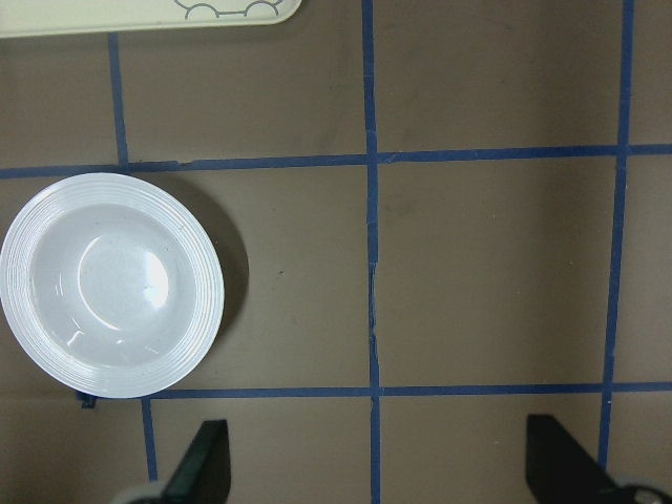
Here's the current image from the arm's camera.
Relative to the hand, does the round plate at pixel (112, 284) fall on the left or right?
left

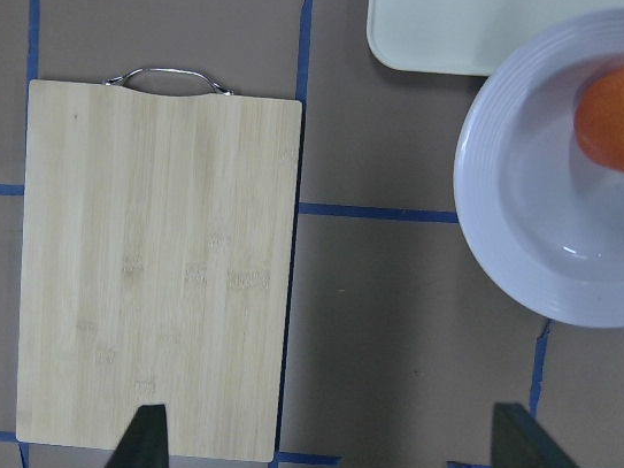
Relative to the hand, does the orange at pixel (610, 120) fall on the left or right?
right

